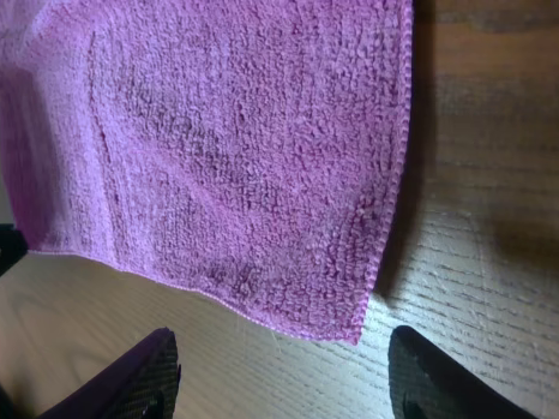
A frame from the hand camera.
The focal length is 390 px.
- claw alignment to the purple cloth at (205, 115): Left: 3.0 cm, up: 4.2 cm
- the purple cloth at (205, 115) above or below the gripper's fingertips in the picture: Above
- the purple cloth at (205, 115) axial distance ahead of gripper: 8.8 cm
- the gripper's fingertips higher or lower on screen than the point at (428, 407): Higher
